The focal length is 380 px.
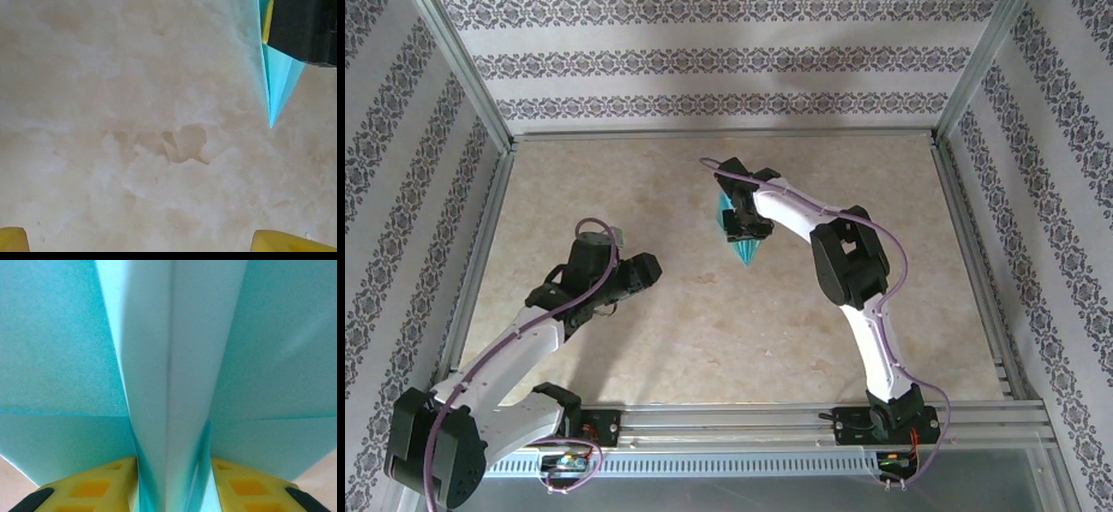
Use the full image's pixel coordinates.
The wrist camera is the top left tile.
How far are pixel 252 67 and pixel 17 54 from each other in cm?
19.0

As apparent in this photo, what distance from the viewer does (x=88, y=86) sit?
0.22m

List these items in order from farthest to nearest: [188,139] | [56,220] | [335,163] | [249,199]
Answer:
[335,163]
[249,199]
[188,139]
[56,220]

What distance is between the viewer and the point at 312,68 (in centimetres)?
36.8

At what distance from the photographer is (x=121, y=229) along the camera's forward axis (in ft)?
0.74

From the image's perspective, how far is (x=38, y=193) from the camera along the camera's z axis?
0.20 metres

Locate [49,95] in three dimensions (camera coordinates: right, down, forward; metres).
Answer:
(-0.065, -0.016, 0.203)

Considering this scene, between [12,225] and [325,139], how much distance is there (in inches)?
11.59

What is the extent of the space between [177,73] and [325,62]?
0.10m

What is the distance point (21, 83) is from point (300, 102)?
0.25 meters

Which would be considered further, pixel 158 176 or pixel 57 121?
pixel 158 176

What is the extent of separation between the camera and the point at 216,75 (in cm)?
28.6

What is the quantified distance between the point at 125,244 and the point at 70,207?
0.140 ft

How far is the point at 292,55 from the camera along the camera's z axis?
269 millimetres

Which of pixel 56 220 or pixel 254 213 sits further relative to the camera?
pixel 254 213

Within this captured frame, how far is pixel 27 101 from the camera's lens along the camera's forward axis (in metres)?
0.20

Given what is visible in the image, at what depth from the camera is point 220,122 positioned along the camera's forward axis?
11.22 inches

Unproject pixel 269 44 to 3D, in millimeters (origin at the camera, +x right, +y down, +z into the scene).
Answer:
(74, -60, 286)

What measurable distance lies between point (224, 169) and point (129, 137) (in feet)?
0.28

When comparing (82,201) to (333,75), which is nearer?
(82,201)

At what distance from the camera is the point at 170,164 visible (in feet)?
0.83

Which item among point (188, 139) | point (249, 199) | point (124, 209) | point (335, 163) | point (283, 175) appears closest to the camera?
point (124, 209)

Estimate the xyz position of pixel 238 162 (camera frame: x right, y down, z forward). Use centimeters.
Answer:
(5.2, 2.7, 29.5)
